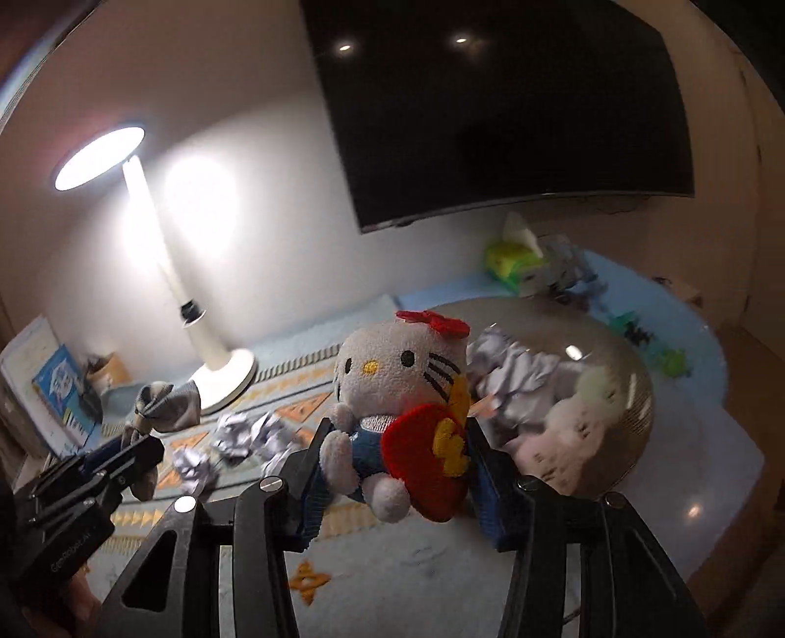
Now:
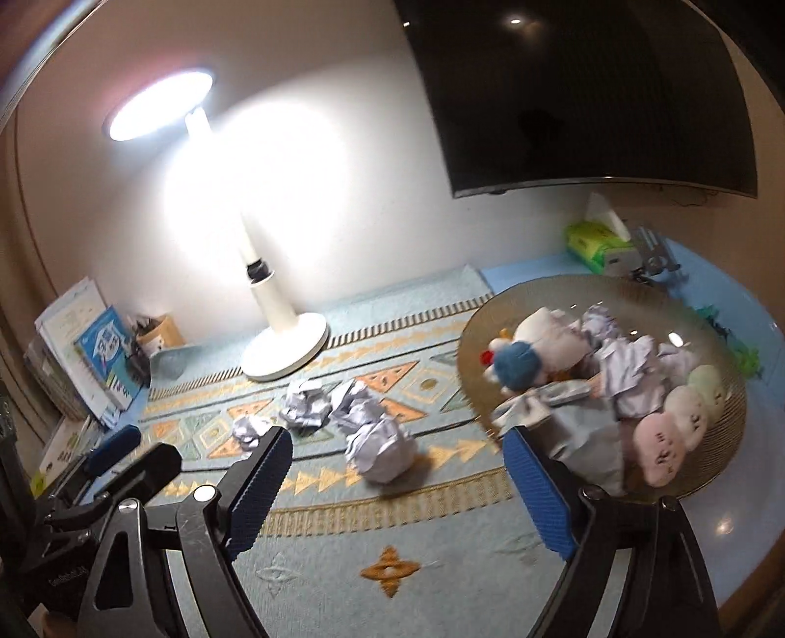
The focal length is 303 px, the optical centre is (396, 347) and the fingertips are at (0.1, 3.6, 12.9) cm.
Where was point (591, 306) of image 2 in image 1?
[486, 328]
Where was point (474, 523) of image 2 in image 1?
[376, 539]
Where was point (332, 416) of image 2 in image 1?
[253, 446]
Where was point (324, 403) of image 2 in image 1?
[248, 434]
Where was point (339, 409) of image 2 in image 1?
[258, 439]
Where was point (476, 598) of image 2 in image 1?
[382, 605]
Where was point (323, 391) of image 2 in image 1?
[248, 424]
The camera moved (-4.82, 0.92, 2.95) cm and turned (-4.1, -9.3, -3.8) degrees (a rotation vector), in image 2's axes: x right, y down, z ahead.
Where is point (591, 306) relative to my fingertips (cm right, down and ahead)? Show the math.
In image 1: (486, 328)
Lens distortion: too large to triangulate
Depth by eye ≈ 26.5 cm
Right of the camera ≈ 20.3 cm
Down from the camera ≈ -4.2 cm
From the fingertips = (right, down, depth) - fingertips = (20.3, -4.2, 26.5) - (0.1, 3.6, 12.9) = (20.2, -7.8, 13.6) cm
Would closing now pinch that exact spot? no
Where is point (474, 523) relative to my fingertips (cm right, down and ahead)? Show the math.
In image 1: (376, 539)
Lens distortion: too large to triangulate
Depth by eye ≈ 19.0 cm
Right of the camera ≈ 5.7 cm
Down from the camera ≈ 13.0 cm
From the fingertips = (right, down, depth) - fingertips = (5.7, 13.0, 19.0) - (0.1, 3.6, 12.9) = (5.6, 9.4, 6.1) cm
Would closing now pinch that exact spot? no
